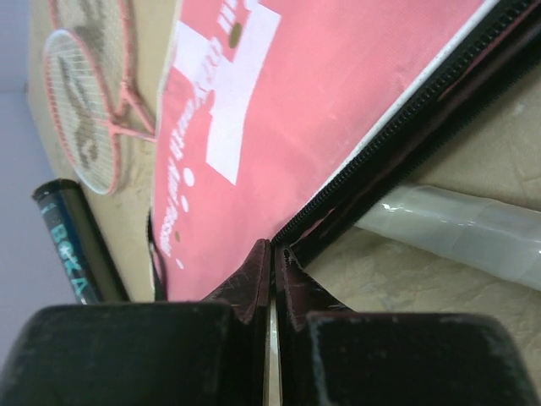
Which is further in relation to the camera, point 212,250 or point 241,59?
point 212,250

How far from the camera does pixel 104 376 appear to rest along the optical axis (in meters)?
0.030

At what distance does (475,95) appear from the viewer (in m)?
0.107

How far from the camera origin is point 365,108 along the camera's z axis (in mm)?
128

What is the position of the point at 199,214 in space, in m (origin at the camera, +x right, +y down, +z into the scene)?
(-0.052, 0.004, 0.222)

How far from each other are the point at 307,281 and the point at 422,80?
7.5cm

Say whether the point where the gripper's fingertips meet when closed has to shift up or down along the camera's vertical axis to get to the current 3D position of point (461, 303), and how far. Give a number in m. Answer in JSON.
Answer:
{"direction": "down", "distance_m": 0.025}

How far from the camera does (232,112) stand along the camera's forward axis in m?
0.179

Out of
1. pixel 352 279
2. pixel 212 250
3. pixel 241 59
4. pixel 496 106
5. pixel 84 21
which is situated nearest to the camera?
pixel 496 106

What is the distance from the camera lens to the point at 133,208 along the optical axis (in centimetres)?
41.3

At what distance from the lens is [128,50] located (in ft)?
0.994

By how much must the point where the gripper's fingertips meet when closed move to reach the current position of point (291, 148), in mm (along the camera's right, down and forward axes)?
(8, -46, 5)

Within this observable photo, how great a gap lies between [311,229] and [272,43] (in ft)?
0.283

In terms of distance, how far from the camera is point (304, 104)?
14.6cm

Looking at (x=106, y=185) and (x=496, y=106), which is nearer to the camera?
(x=496, y=106)

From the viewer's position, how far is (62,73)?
17.77 inches

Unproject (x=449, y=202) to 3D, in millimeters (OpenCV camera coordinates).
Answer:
(68, -2, 131)

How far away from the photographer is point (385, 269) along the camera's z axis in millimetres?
173

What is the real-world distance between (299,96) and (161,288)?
23.1cm

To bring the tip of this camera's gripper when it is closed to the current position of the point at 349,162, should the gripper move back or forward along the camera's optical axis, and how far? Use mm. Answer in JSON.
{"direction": "back", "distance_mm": 20}

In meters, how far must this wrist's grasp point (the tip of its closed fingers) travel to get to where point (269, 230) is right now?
0.021

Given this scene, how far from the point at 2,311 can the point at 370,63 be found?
764 millimetres

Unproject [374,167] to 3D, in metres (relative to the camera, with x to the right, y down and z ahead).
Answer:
(0.037, -0.016, 0.126)

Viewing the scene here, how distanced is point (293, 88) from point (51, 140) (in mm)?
675

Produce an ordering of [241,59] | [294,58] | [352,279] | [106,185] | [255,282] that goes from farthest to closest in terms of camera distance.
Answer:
[106,185] → [352,279] → [241,59] → [294,58] → [255,282]

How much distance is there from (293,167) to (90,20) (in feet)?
1.128

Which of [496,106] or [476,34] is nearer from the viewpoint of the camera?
[476,34]
